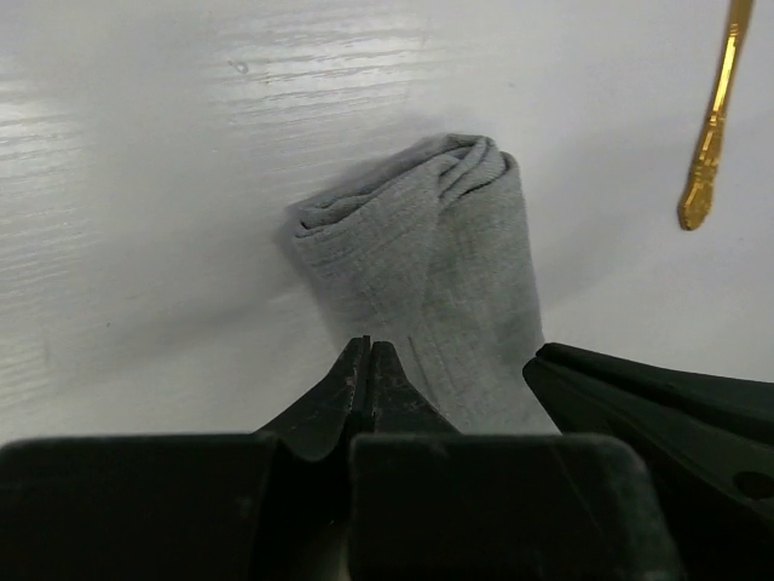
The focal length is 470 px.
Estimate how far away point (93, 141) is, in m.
0.134
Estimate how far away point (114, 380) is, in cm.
15.8
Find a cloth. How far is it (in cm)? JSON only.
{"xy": [415, 251], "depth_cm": 17.1}
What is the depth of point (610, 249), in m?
0.258
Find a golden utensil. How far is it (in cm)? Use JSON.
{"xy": [697, 196], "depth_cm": 27.4}
